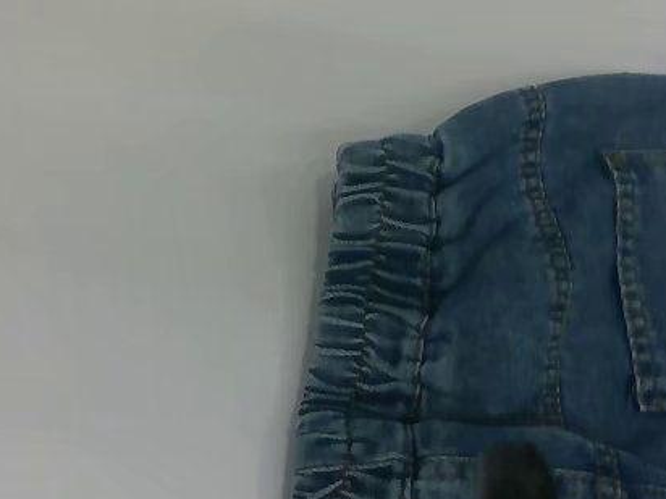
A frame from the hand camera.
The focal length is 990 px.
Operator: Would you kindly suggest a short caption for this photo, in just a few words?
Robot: Blue denim garment on white surface
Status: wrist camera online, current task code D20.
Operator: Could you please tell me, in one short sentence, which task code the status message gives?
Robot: The task code given is D20.
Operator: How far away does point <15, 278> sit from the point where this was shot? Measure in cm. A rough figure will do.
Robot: ~37 cm
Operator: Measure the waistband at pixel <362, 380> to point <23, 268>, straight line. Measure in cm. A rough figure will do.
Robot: ~13 cm
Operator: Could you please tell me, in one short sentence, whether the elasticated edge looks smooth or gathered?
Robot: The elasticated edge looks gathered, with many small folds.
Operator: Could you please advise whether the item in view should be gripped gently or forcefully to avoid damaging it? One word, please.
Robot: Gently
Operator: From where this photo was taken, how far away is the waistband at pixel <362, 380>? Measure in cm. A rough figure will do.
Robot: ~36 cm
